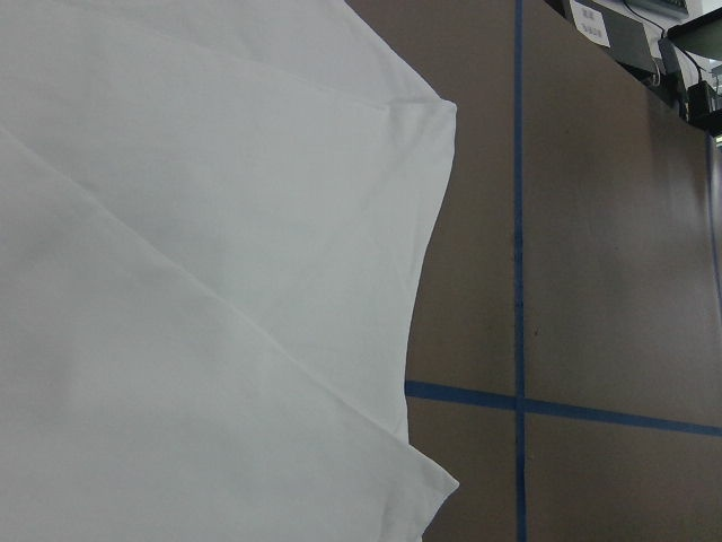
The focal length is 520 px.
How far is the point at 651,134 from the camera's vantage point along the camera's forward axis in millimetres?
621

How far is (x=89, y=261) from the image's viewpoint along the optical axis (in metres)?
0.227

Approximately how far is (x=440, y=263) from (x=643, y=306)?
0.287 m

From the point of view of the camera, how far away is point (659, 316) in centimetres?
54.8

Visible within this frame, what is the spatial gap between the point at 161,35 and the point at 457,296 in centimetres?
24.1

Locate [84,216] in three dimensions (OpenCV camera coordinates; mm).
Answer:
(-122, -25, 230)

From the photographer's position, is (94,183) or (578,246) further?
(578,246)

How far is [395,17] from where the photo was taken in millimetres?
383

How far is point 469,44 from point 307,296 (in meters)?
0.274

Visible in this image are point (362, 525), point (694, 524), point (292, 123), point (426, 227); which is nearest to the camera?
point (362, 525)

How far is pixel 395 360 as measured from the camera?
31.9 centimetres

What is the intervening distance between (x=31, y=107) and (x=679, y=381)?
0.605 meters

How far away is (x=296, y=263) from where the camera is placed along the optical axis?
0.292 m

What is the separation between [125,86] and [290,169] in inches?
3.67

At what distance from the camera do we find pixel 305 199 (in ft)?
0.998

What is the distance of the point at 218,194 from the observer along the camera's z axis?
271 mm

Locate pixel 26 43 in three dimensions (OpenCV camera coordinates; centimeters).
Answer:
(-14.8, -10.2, 23.0)

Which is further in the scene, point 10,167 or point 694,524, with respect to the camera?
point 694,524

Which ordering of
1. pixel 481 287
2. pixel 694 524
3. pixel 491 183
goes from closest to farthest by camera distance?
pixel 481 287, pixel 491 183, pixel 694 524

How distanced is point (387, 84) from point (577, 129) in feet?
0.804

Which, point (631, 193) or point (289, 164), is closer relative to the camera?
point (289, 164)

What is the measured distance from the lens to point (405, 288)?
13.21 inches

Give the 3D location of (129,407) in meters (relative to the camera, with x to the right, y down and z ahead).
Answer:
(-0.100, 0.057, 0.226)
